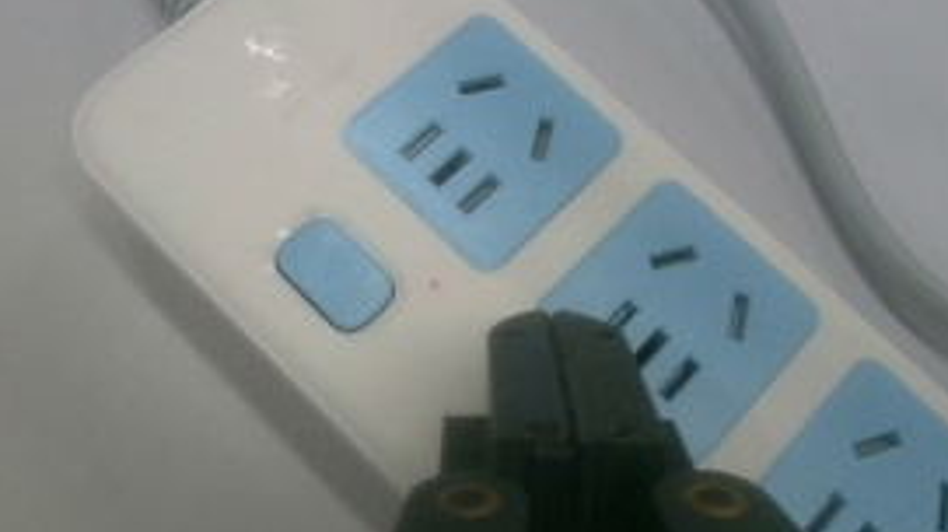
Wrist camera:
- What's the overall length of the blue button at <344, 285>?
- 18mm
- For a two-finger grasp, how wide is the blue button at <344, 285>?
- 11mm
- Tell me how far into the scene the power strip at <365, 155> sits, measured from the camera.
a) 120mm
b) 66mm
- a) 120mm
